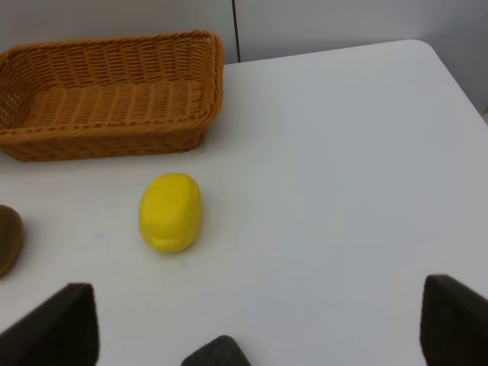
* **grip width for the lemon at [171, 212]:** 2.4 inches
